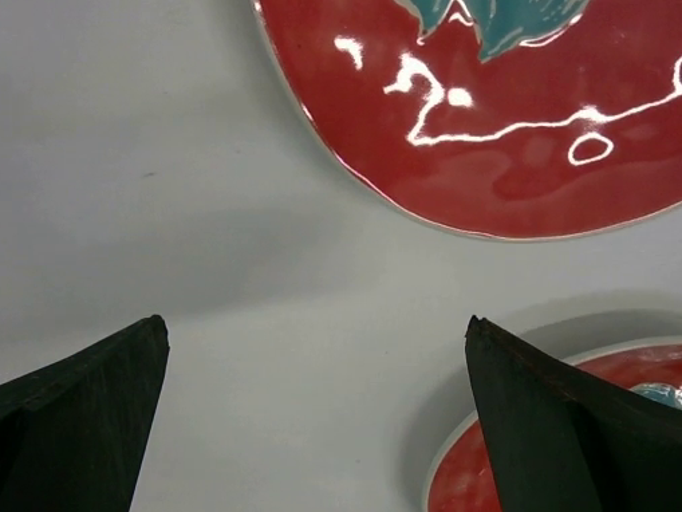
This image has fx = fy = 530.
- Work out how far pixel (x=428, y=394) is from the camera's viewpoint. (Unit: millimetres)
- Pixel (x=428, y=394) sits about 288 mm away.
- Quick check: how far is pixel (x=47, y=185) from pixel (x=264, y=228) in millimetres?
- Straight line: 92 mm.
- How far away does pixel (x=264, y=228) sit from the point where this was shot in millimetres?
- Its depth is about 233 mm.
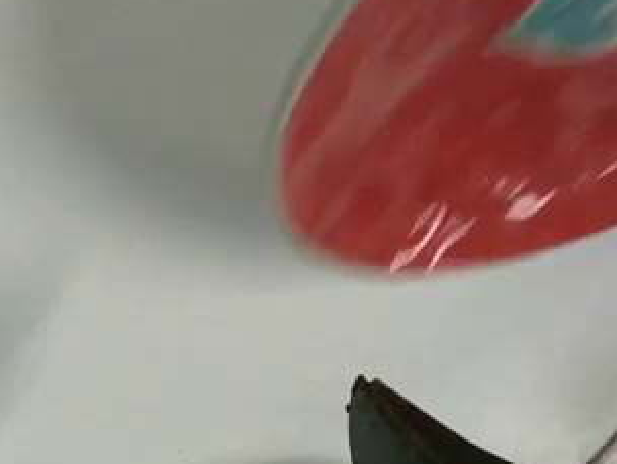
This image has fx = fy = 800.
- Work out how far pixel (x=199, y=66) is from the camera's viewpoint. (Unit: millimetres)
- Pixel (x=199, y=66) sits about 249 mm away.
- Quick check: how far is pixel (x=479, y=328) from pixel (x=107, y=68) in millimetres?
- Straight line: 209 mm.
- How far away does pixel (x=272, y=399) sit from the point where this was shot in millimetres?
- Its depth is about 311 mm.
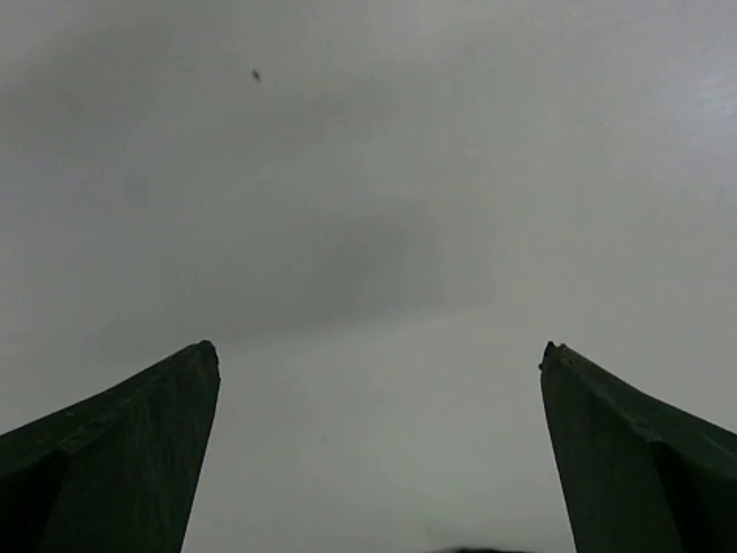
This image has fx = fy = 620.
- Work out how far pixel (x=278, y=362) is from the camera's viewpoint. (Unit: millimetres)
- Pixel (x=278, y=362) sits about 279 mm away.
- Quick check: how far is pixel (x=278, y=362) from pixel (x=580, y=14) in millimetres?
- Straight line: 185 mm.
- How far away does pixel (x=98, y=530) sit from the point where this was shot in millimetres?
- Its depth is about 93 mm.
